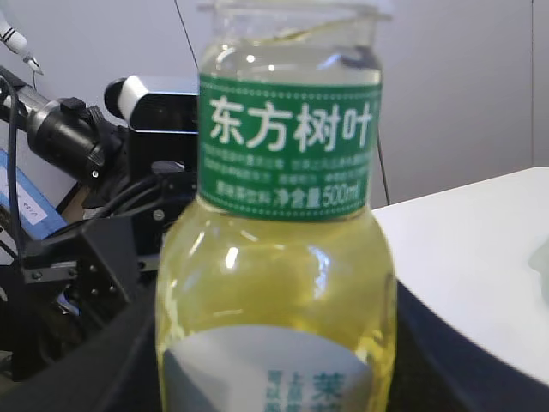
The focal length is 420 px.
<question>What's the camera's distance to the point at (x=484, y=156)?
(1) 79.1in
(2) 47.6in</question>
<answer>(2) 47.6in</answer>
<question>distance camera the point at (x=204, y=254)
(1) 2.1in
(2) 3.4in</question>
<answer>(2) 3.4in</answer>
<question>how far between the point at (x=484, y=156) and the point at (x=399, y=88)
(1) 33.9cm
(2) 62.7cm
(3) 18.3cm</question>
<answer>(1) 33.9cm</answer>
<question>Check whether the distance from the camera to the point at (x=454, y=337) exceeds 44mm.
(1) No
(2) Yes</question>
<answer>(2) Yes</answer>
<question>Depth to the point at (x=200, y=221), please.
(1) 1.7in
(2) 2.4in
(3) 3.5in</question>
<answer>(3) 3.5in</answer>
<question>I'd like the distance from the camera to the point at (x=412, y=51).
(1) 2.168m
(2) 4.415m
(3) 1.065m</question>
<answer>(3) 1.065m</answer>
